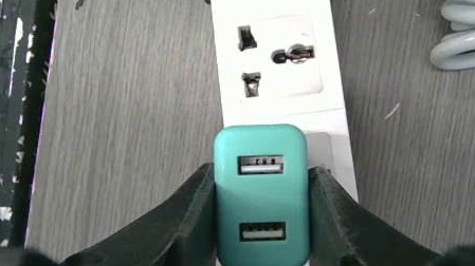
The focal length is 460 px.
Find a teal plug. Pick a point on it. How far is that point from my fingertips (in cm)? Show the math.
Where the fingertips would meet: pixel (261, 176), depth ≈ 14.9 cm
Teal plug: pixel (259, 197), depth ≈ 12.2 cm
Forward = object depth − fingertip depth = 12.2 − 14.9 = -2.7 cm
Right of the fingertips ≈ 0.0 cm
Down from the fingertips ≈ 0.3 cm
Total distance = √(forward² + right² + down²) = √((-2.7)² + 0.0² + 0.3²) = 2.7 cm
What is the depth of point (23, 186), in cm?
24.1
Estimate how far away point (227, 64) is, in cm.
18.6
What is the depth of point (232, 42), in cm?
18.7
